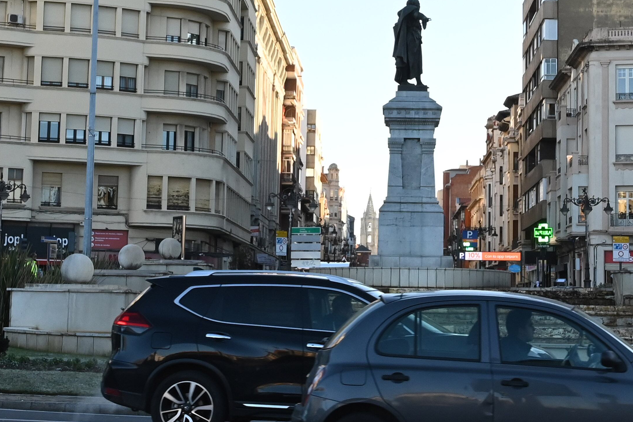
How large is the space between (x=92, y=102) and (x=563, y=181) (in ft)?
111

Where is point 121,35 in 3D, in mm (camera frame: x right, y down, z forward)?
(-10274, -9282, 66681)

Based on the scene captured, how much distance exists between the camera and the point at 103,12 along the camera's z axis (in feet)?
217

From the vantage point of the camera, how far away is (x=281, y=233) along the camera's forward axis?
58576mm

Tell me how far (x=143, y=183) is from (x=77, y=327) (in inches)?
1730

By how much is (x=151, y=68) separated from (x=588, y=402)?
6047 centimetres

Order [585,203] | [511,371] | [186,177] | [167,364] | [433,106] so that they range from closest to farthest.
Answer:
[511,371]
[167,364]
[433,106]
[585,203]
[186,177]

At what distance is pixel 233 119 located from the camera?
248 feet

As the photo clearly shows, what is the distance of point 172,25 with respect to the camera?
68.6 metres

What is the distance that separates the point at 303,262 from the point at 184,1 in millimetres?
37970

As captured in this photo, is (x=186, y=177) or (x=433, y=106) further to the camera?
(x=186, y=177)

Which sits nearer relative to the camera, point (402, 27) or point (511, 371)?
point (511, 371)

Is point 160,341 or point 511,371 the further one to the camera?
point 160,341

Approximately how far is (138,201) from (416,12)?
34.6 metres

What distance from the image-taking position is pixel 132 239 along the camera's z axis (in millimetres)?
66347

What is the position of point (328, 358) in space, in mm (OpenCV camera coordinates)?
(95, 1137, 9761)

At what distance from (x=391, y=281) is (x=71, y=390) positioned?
41.5ft

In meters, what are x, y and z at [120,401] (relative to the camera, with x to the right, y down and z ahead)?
(-1.91, 1.86, 12.46)

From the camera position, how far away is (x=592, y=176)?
2569 inches

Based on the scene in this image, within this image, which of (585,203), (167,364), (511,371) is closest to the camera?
(511,371)

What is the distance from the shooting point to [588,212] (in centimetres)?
6306

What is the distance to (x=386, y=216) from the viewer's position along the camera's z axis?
32229mm

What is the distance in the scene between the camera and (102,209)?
6621 cm
